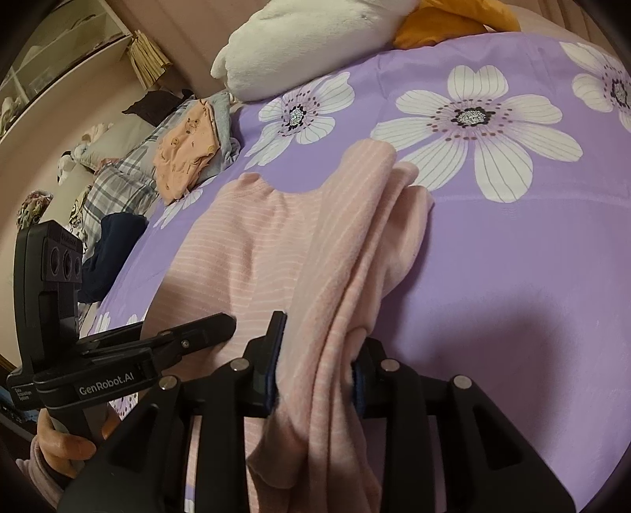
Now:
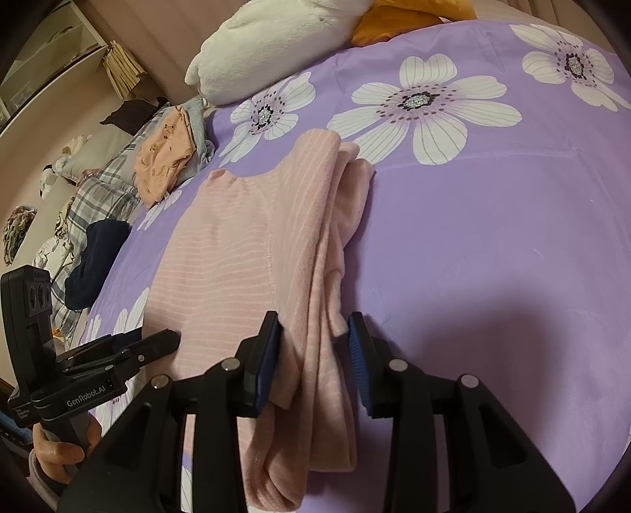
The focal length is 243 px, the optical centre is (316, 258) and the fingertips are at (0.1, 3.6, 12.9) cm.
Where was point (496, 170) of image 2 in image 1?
[564, 216]
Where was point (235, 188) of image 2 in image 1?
[271, 201]
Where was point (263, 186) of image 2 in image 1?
[305, 207]
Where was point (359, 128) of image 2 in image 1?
[411, 142]
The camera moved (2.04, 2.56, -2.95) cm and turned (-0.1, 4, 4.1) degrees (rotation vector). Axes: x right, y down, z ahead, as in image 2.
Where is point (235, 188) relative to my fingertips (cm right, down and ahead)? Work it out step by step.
In image 1: (271, 201)
Lens distortion: too large to triangulate
Depth ≈ 22.0 cm
Right of the camera ≈ -7.9 cm
Down from the camera ≈ -6.9 cm
Offset = (right, down, depth) - fingertips = (-7.9, -6.9, 22.0) - (0.1, 3.6, 12.9) = (-8.0, -10.5, 9.1) cm
Between the fingers? no
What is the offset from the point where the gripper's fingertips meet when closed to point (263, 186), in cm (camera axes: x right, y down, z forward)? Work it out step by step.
In image 1: (305, 207)
Lens distortion: too large to triangulate
Depth ≈ 20.7 cm
Right of the camera ≈ -4.7 cm
Down from the camera ≈ -6.5 cm
Offset = (right, down, depth) - fingertips = (-4.7, -6.5, 20.7) - (0.1, 3.6, 12.9) = (-4.8, -10.1, 7.8) cm
Between the fingers? no
